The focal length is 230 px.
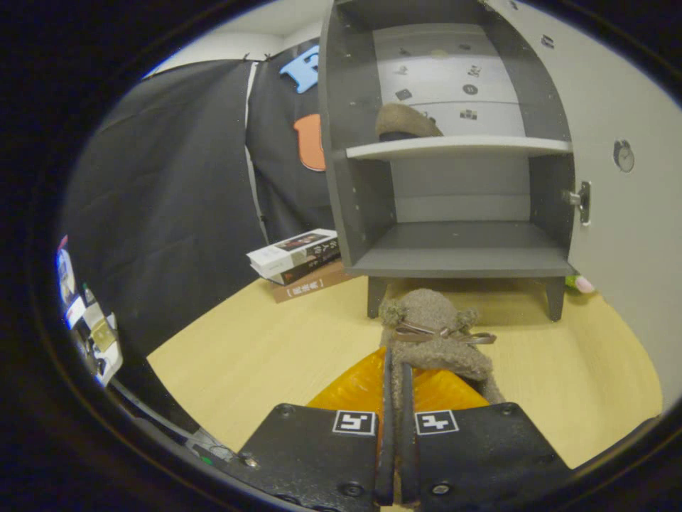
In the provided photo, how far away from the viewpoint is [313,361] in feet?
1.106

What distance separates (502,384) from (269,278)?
555mm

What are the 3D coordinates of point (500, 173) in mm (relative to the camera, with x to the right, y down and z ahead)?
(356, -229, 402)

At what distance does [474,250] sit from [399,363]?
0.304m

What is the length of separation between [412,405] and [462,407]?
2.2 cm

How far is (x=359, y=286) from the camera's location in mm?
556

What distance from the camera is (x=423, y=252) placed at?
373mm

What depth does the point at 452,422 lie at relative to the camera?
51 mm

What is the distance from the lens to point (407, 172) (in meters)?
0.514

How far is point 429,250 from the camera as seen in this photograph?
1.220 ft

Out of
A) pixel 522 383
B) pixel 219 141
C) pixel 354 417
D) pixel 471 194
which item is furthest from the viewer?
pixel 219 141

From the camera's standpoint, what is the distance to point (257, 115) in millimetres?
832

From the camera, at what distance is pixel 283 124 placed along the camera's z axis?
81.8 centimetres

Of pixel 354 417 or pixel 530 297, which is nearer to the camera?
pixel 354 417

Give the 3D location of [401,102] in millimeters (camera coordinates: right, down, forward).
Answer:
(123, -456, 446)

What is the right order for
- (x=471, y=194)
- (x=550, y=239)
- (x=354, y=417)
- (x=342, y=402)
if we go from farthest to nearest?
(x=471, y=194) > (x=550, y=239) > (x=342, y=402) > (x=354, y=417)

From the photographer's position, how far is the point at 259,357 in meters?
0.363

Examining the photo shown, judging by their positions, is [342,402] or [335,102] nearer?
[342,402]

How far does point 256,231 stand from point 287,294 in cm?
58.7

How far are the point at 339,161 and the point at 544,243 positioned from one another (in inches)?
15.20

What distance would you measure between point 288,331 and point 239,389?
182 millimetres

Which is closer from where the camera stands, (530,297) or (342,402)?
(342,402)

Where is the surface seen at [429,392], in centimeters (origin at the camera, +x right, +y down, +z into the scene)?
(3.7, 7.3, 8.2)
